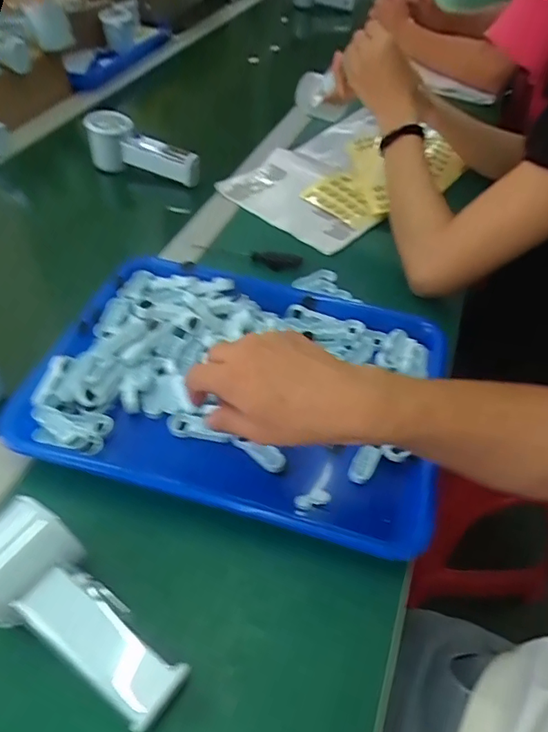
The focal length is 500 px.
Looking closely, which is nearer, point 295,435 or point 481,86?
point 295,435

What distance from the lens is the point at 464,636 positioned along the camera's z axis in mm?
434

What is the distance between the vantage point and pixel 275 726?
0.289 meters

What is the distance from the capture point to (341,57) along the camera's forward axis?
605 millimetres

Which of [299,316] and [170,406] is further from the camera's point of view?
[299,316]

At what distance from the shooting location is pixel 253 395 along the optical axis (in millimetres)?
309

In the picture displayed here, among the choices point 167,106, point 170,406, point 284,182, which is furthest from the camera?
point 167,106

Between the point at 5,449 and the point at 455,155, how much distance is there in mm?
678

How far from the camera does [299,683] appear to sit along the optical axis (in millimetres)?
305

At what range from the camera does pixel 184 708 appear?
0.291 m

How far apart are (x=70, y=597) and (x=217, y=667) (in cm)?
9.9

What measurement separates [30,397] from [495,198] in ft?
1.420

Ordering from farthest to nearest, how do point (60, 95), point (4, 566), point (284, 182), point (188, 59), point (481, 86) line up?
1. point (188, 59)
2. point (481, 86)
3. point (60, 95)
4. point (284, 182)
5. point (4, 566)

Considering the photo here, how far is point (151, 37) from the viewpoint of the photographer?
93.4 cm

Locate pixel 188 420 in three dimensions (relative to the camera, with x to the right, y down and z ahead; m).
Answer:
(-0.071, 0.046, 0.421)

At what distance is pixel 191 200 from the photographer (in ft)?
2.211

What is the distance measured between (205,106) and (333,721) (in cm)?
148.4

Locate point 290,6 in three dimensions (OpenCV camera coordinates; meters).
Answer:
(0.035, -0.775, 1.115)

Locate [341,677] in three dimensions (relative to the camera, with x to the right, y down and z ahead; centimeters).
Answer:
(4.3, 19.6, 31.1)

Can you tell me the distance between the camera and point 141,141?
658 mm

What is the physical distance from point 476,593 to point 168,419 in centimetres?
88.9

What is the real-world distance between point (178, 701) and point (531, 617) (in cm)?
100.6
